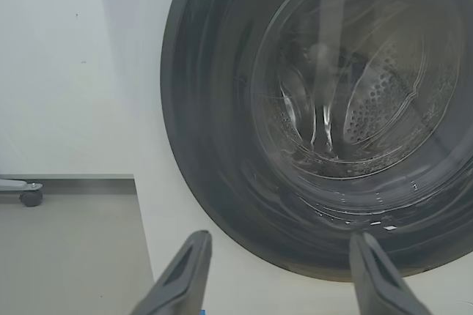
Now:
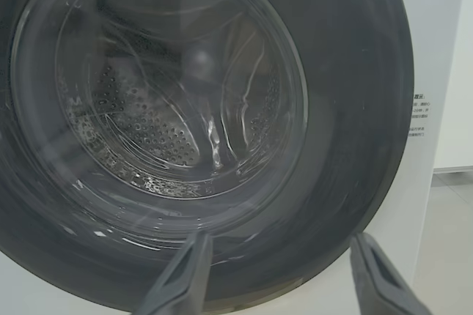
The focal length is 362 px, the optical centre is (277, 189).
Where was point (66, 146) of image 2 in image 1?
[267, 122]
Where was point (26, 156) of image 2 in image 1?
[240, 128]
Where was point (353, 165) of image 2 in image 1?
out of view
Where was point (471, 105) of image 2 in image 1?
out of view
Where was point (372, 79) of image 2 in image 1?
out of view
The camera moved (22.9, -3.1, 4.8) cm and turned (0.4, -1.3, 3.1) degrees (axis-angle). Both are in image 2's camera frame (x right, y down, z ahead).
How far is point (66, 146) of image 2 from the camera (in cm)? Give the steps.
Match in image 1: (267, 122)
Lens distortion: small
Corrected for the turn = (267, 122) rotated by (-0.4, 1.3, -3.1) degrees = (272, 125)
Disparity in x = 272 − 66 = 206 px
Pixels from centre = 272 − 277 = -5 px
Depth = (focal length × move right − pixels from centre × move ahead) / disparity = (362 × 22.9 − (-5) × 4.8) / 206 = (8289.8 − (-24)) / 206 = 8313.8 / 206 = 40.4 cm
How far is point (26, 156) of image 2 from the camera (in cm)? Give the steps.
Match in image 1: (240, 128)
Lens distortion: small
Corrected for the turn = (240, 128) rotated by (-0.4, 1.3, -3.1) degrees = (245, 133)
Disparity in x = 245 − 26 = 219 px
Pixels from centre = 245 − 277 = -32 px
Depth = (focal length × move right − pixels from centre × move ahead) / disparity = (362 × 22.9 − (-32) × 4.8) / 219 = (8289.8 − (-153.6)) / 219 = 8443.4 / 219 = 38.6 cm
